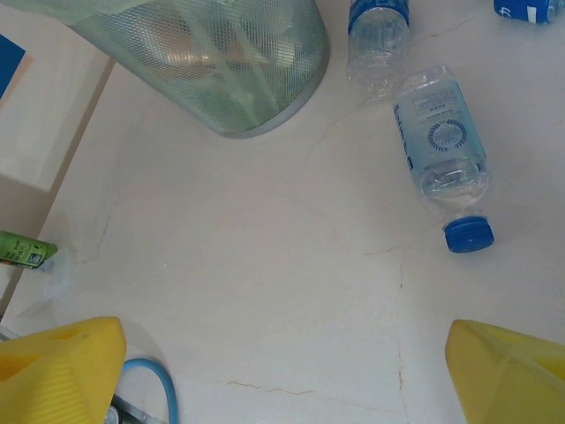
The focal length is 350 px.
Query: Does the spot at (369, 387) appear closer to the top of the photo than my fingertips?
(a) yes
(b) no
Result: (b) no
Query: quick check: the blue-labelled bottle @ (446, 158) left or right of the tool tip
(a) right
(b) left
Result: (a) right
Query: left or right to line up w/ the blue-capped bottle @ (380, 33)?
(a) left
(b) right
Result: (b) right
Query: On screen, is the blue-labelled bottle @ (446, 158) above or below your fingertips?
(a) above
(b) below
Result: (a) above
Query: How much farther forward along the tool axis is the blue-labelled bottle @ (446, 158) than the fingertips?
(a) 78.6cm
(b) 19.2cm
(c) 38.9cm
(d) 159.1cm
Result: (b) 19.2cm
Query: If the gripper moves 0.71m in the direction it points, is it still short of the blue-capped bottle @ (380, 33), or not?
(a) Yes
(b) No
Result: (b) No
